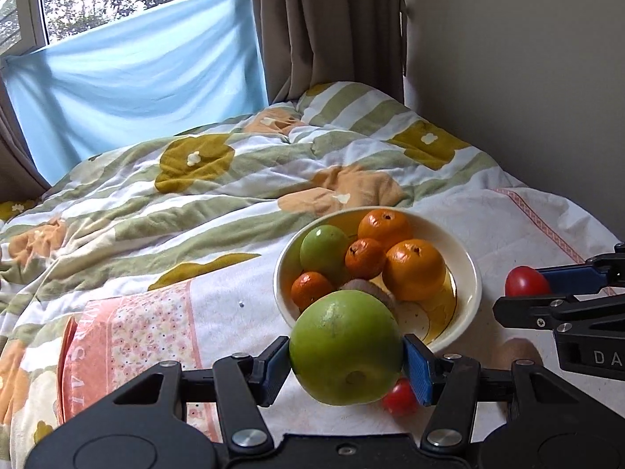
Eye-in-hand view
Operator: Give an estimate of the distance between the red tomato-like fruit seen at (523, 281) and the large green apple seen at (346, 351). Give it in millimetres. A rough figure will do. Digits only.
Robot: 114
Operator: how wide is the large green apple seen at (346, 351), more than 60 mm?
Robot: No
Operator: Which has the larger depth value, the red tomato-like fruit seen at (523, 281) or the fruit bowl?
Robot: fruit bowl
